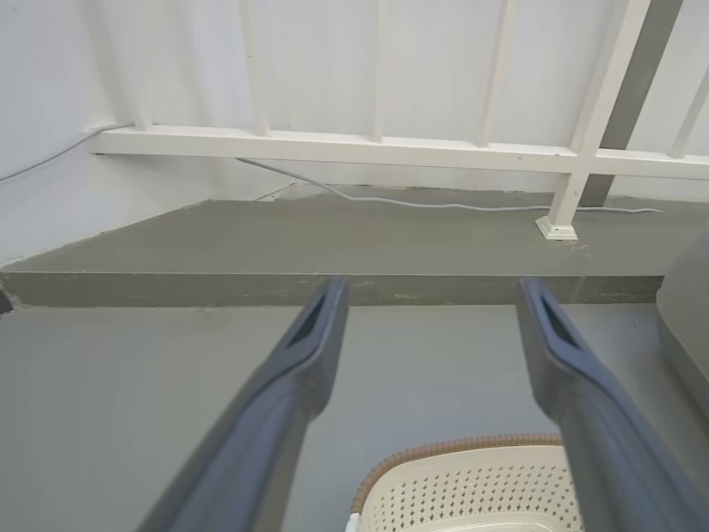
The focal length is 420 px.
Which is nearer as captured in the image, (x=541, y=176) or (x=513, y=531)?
(x=513, y=531)

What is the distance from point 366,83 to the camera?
927 millimetres

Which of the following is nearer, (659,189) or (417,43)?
(417,43)

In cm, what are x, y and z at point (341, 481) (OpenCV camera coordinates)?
(-1.6, 27.6, 53.8)

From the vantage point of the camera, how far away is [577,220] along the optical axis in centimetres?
90.6

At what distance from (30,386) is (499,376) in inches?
27.83

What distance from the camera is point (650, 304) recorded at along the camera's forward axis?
0.782 metres

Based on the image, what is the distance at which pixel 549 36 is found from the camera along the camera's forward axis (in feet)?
2.793

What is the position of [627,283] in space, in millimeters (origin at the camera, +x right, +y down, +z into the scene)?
(537, 34, 755)

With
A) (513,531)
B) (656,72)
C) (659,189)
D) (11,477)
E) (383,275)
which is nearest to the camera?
(513,531)

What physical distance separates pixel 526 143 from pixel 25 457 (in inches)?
43.37

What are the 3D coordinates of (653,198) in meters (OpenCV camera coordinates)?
(0.803, -0.184, 1.018)

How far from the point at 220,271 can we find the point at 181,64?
375 millimetres

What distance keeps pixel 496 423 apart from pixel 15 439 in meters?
0.654

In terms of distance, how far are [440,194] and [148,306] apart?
66.0 cm

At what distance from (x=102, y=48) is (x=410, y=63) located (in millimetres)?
558

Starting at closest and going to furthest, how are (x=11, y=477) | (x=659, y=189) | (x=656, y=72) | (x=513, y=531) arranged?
(x=513, y=531) < (x=11, y=477) < (x=656, y=72) < (x=659, y=189)

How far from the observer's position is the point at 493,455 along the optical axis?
0.429 meters

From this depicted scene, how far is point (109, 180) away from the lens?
80.0 centimetres

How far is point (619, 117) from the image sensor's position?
2.909ft

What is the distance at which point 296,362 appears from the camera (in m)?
0.086

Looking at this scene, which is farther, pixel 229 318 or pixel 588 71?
pixel 588 71

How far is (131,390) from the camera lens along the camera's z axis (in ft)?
2.156
